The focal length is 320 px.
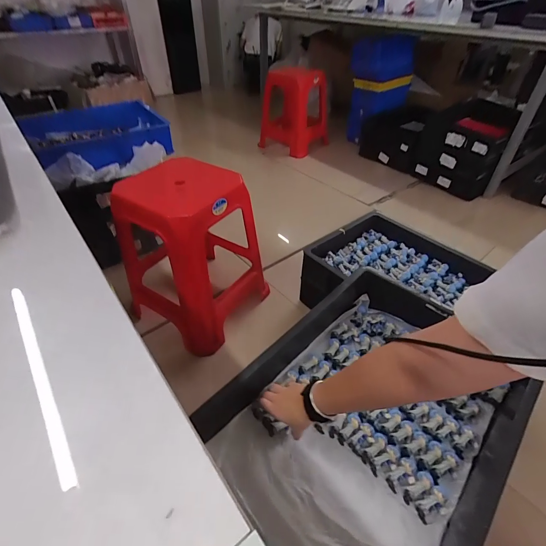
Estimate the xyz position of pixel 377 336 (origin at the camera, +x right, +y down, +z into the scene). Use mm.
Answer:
(253, 153, 784)

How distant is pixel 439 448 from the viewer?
60.0cm

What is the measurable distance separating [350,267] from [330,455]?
1.934 feet

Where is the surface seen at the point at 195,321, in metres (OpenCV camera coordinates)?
(-0.242, 0.151, 1.015)

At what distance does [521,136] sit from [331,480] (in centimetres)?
183.8

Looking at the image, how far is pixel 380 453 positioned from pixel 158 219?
27.54 inches

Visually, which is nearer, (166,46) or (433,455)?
(433,455)

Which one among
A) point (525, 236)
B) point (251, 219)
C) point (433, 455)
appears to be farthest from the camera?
point (525, 236)

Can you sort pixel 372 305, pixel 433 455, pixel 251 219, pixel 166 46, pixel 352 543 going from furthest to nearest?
1. pixel 166 46
2. pixel 251 219
3. pixel 372 305
4. pixel 433 455
5. pixel 352 543

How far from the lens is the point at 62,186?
1052 mm

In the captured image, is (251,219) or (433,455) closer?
(433,455)

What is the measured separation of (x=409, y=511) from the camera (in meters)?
0.539

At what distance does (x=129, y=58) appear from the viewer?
2.262m

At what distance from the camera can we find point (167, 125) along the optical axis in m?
1.191

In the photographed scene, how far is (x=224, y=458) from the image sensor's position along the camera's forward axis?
1.934ft

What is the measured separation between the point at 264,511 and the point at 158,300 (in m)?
0.633

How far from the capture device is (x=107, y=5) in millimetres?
1851

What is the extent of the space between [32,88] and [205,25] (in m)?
1.324

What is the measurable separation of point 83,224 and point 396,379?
3.794 feet

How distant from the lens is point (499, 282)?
0.906 feet

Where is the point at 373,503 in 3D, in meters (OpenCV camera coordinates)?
(0.172, 0.392, 0.552)

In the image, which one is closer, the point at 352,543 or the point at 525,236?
the point at 352,543

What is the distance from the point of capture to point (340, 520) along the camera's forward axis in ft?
1.752
